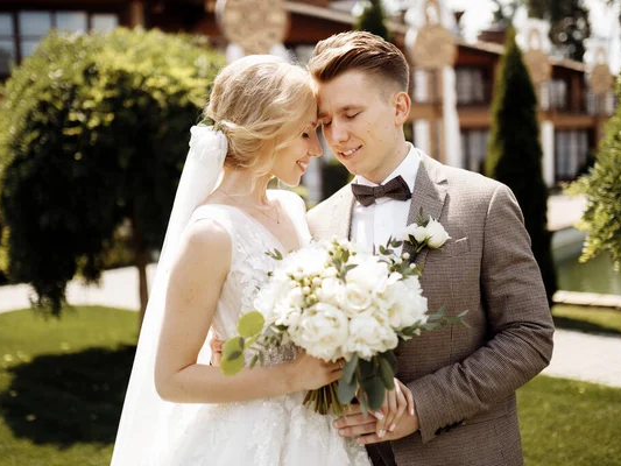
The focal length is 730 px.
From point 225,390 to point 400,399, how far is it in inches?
23.7

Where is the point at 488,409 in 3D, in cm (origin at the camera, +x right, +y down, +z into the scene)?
(64, 63, 264)

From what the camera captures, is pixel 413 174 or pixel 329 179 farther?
pixel 329 179

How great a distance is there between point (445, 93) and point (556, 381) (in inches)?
667

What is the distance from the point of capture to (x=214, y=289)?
2527 millimetres

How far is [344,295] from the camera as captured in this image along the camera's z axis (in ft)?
6.94

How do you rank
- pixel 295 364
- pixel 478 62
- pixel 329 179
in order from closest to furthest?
1. pixel 295 364
2. pixel 329 179
3. pixel 478 62

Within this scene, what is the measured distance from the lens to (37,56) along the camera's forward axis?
8127mm

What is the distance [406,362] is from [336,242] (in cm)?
62

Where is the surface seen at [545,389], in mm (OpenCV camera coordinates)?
(2206, 1469, 6899)

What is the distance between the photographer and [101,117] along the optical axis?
7399mm

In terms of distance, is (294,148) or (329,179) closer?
(294,148)

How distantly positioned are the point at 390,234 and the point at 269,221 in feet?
1.58

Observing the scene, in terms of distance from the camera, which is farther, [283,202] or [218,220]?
[283,202]

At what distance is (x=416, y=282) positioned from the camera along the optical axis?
2.23m

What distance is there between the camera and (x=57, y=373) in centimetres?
814

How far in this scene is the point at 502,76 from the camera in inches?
456

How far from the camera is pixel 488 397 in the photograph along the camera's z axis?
2.53m

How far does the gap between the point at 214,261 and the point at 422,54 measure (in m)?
17.1

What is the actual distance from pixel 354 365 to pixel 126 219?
6.97 metres

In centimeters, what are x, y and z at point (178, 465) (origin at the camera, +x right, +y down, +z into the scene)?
(-48, 85, 269)

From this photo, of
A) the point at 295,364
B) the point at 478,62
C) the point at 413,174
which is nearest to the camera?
the point at 295,364

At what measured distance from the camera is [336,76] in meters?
2.81
